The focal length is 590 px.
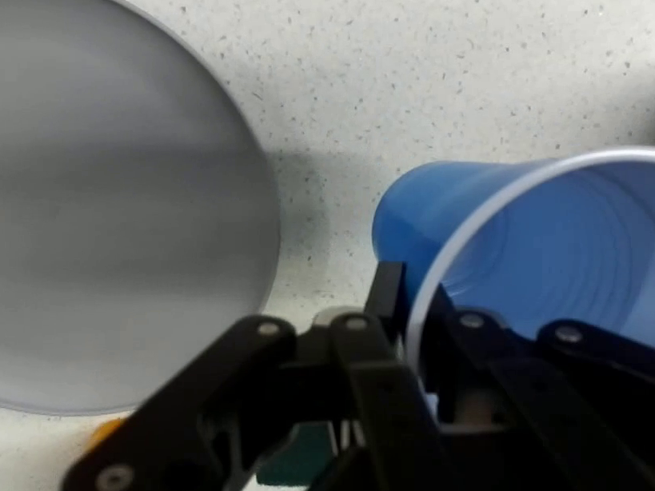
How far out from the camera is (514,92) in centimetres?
31.7

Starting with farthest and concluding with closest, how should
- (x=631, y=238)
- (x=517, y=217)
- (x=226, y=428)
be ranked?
(x=517, y=217), (x=631, y=238), (x=226, y=428)

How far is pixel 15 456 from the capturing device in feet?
1.350

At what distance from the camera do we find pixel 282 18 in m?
0.290

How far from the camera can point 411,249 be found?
16.5cm

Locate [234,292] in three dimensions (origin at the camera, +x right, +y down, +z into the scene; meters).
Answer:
(-0.057, 0.028, 0.353)

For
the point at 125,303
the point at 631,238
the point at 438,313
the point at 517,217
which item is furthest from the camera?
the point at 125,303

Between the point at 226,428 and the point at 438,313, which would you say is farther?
the point at 438,313

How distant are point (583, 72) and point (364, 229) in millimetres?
142

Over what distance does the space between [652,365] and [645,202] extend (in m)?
0.075

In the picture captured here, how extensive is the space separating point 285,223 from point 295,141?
0.049 m

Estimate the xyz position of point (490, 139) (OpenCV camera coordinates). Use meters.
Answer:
(0.089, -0.058, 0.328)

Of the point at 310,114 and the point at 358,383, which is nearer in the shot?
the point at 358,383

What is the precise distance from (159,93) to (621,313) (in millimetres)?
230

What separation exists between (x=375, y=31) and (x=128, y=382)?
10.37 inches

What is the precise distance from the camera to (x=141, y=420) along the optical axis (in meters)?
0.096

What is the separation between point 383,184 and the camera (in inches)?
13.13

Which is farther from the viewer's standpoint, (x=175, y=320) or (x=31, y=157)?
(x=175, y=320)

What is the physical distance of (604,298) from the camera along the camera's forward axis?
20.6 cm

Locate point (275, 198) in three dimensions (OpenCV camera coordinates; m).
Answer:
(-0.029, -0.026, 0.328)

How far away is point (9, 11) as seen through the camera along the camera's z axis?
0.887 ft

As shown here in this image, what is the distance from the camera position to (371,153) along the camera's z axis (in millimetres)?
324

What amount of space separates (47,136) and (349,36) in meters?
0.167
